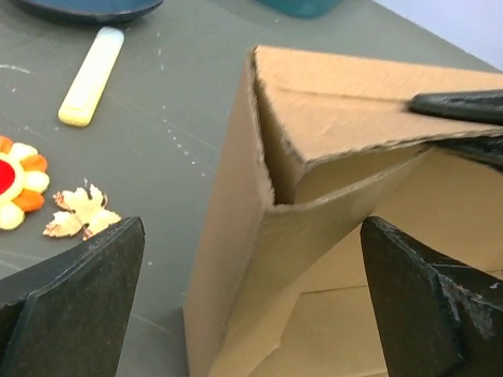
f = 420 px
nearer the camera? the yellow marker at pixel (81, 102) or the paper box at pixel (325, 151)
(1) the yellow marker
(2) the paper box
2
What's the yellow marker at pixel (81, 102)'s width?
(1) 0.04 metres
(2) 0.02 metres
2
